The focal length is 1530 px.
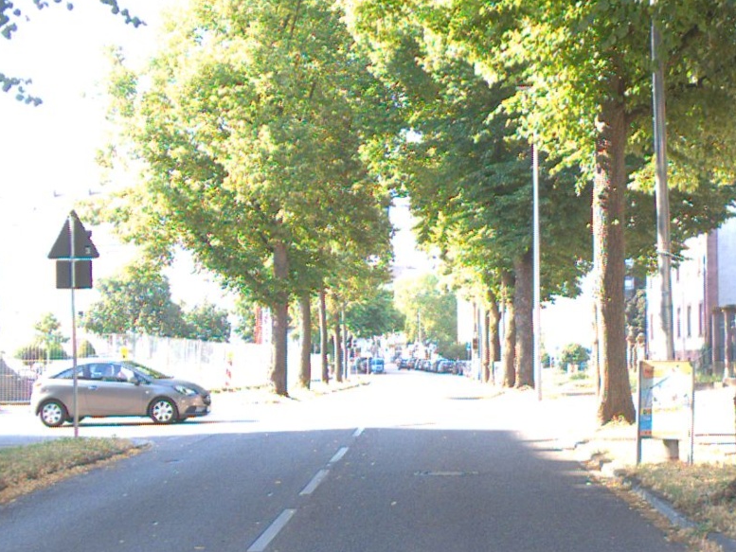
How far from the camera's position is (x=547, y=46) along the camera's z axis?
76.8 feet

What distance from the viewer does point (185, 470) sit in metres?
20.4

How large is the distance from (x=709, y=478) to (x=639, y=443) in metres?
5.75

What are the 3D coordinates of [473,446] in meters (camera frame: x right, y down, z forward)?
(1.61, 2.50, 23.39)

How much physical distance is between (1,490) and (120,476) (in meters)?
2.45

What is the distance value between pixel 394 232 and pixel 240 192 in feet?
109

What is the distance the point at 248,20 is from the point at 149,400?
71.0 feet

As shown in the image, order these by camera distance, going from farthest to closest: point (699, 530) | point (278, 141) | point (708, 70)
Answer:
point (278, 141) → point (708, 70) → point (699, 530)

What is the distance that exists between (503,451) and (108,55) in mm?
31992

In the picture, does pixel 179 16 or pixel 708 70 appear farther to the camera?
pixel 179 16

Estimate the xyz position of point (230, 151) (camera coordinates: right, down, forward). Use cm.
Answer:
(-415, -360, 4705)

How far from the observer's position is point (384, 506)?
14968 mm

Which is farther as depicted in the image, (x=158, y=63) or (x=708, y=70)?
(x=158, y=63)

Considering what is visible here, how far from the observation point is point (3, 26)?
1619cm

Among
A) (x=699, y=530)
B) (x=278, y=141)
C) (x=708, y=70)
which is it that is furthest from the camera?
(x=278, y=141)

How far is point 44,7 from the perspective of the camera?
17.1 m

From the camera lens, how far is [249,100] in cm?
4801

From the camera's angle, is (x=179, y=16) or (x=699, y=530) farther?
(x=179, y=16)

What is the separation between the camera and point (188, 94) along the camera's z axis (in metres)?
48.5

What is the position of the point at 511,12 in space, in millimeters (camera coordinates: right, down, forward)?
(2456, -4266, 26144)

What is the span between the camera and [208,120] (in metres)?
49.4

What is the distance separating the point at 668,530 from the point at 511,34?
1529 centimetres

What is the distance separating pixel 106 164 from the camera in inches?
2007
